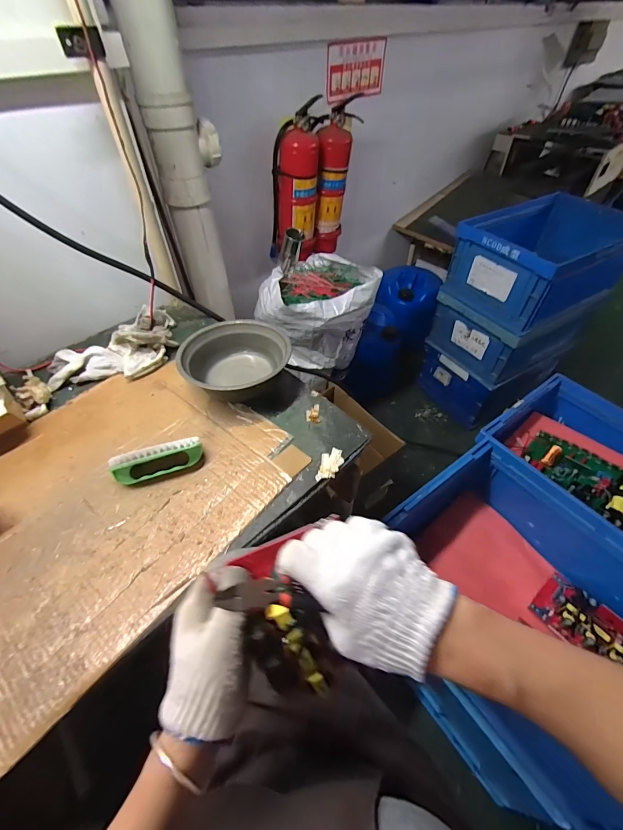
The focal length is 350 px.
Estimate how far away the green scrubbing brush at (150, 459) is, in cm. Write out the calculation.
Opposite edges: (111, 474), (204, 450)
Actual size across the view ≈ 13.8 cm
Size in pixels = sqrt((204 - 111)^2 + (474 - 450)^2) = 96 px
Depth = focal length * actual size / size in pixels = 350 * 13.8 / 96 = 50.3 cm
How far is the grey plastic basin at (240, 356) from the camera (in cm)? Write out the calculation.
Opposite edges: (174, 357), (290, 357)
Actual size across the view ≈ 20.7 cm
Size in pixels = 290 - 174 = 116 px
Depth = focal length * actual size / size in pixels = 350 * 20.7 / 116 = 62.5 cm
